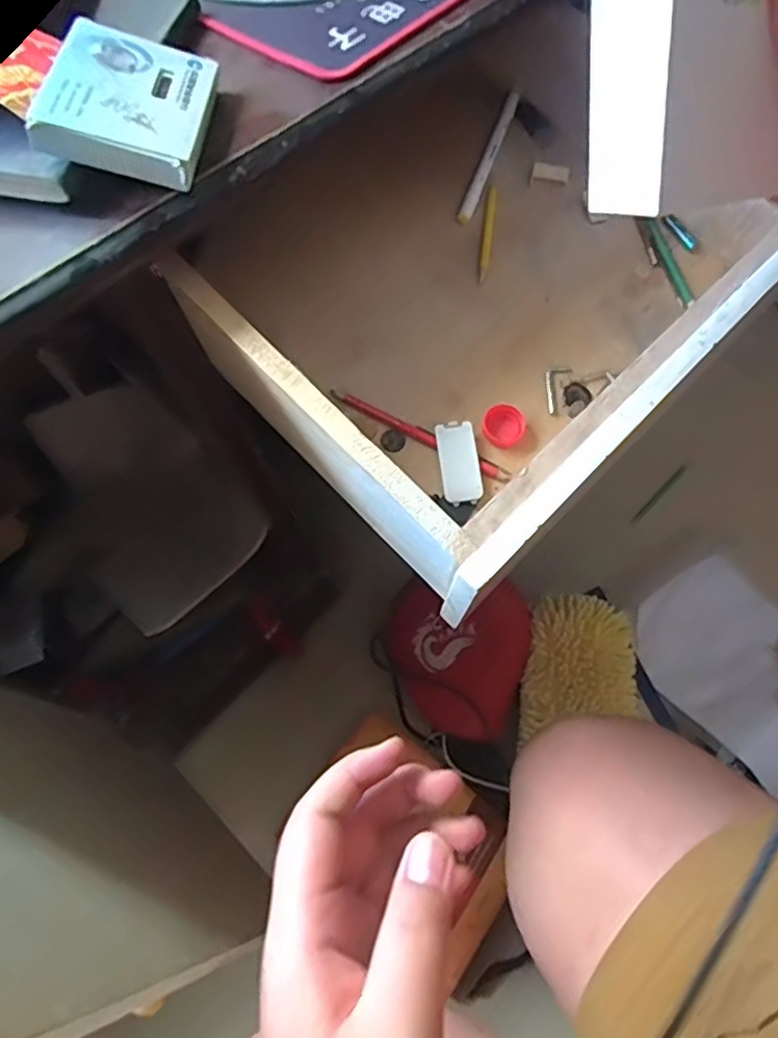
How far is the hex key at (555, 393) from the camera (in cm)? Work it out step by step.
Opposite edges: (565, 368), (550, 416)
Actual span ≈ 4.0 cm
Span in pixels = √((565 - 550)² + (416 - 368)²) = 50 px
Focal length ≈ 650 px
Distance = focal length × actual span / span in pixels = 650 × 4.0 / 50 = 52.0 cm
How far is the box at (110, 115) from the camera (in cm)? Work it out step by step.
Opposite edges: (43, 79), (207, 132)
Actual span ≈ 9.7 cm
Span in pixels = √((207 - 43)² + (132 - 79)²) = 172 px
Distance = focal length × actual span / span in pixels = 650 × 9.7 / 172 = 36.7 cm
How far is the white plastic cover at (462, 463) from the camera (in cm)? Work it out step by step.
Opposite edges: (453, 423), (464, 503)
Actual span ≈ 6.0 cm
Span in pixels = √((464 - 453)² + (503 - 423)²) = 81 px
Distance = focal length × actual span / span in pixels = 650 × 6.0 / 81 = 48.1 cm
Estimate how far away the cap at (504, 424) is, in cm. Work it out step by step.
Opposite edges: (481, 426), (527, 426)
Actual span ≈ 3.6 cm
Span in pixels = 527 - 481 = 46 px
Distance = focal length × actual span / span in pixels = 650 × 3.6 / 46 = 50.9 cm
